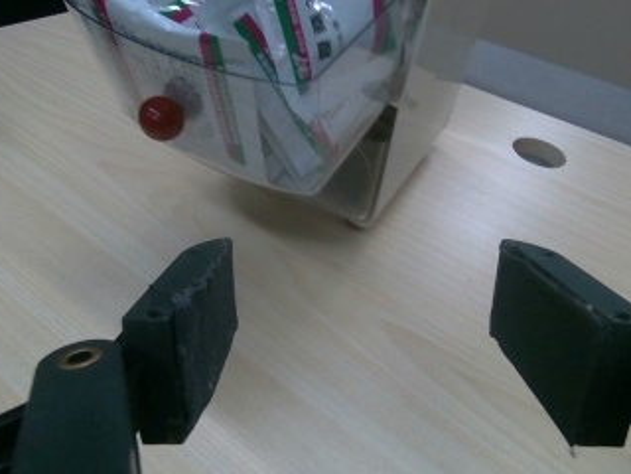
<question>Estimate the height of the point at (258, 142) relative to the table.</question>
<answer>11.2 centimeters</answer>
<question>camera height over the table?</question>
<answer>20.7 centimeters</answer>
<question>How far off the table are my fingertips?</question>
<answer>12.2 centimeters</answer>
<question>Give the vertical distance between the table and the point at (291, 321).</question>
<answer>0.0 centimeters</answer>
